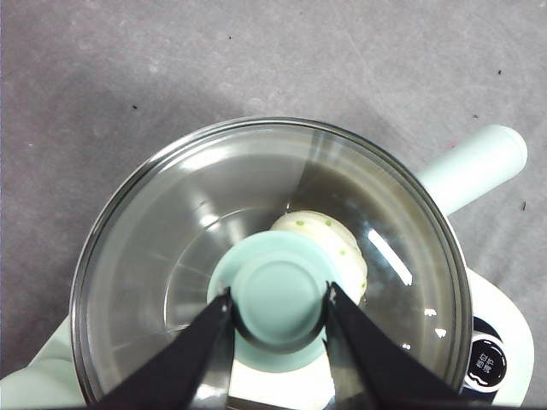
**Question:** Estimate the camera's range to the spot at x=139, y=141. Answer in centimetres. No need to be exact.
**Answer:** 32 cm

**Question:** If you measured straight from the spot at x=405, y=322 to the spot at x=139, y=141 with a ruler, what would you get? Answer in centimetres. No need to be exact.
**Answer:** 25 cm

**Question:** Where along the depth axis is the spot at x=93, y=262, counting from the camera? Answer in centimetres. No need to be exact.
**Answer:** 16 cm

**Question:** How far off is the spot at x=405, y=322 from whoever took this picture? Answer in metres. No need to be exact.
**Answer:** 0.17 m

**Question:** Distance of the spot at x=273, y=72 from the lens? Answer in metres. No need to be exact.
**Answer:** 0.34 m

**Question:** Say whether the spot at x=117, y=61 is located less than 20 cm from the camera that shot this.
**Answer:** nope

